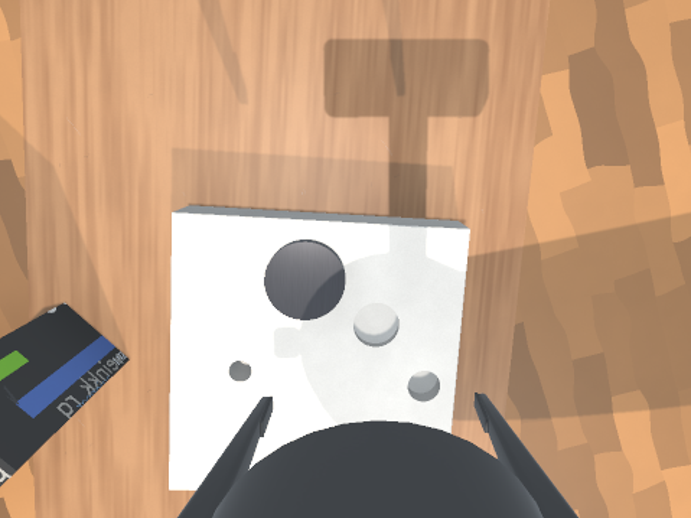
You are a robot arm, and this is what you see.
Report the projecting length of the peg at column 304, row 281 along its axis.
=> 0.7 cm.
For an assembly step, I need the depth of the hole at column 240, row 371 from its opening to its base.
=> 2.0 cm.
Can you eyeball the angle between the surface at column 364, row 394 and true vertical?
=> 90°.
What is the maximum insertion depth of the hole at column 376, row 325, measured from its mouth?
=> 0.5 cm.
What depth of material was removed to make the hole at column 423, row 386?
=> 0.9 cm.
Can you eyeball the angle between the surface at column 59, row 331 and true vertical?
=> 0°.
